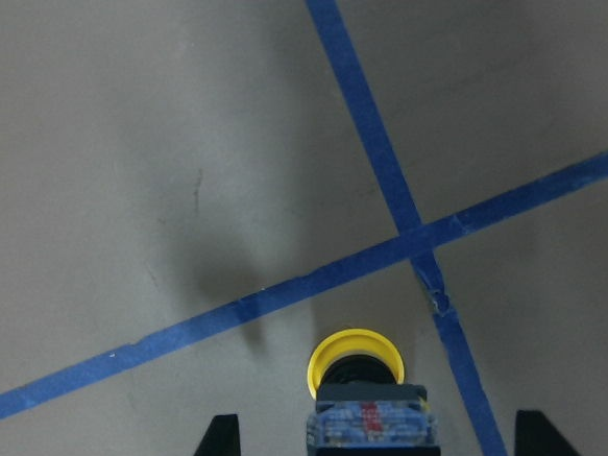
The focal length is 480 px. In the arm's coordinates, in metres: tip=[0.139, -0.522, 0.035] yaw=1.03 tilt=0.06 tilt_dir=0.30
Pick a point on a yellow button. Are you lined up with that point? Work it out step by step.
Yellow button: at (357, 341)
Spot straight below the gripper: (374, 425)
Offset right in the picture ≈ -0.003 m
Offset up in the picture ≈ 0.017 m
Picture right, in the arm's axes = (cos(yaw), sin(yaw)) = (cos(1.03), sin(1.03)) = (0.515, 0.857)
Picture up, in the arm's axes = (-sin(yaw), cos(yaw)) = (-0.857, 0.515)
Move = offset right × picture right + offset up × picture up = -0.003 × (0.515, 0.857) + 0.017 × (-0.857, 0.515) = (-0.016, 0.006) m
Target = tip + move = (0.139, -0.522) + (-0.016, 0.006) = (0.123, -0.516) m
Distance to move = √((-0.016)² + 0.006²) = 0.017 m
Lined up (within 0.02 m)? 0.017 < 0.02, so yes
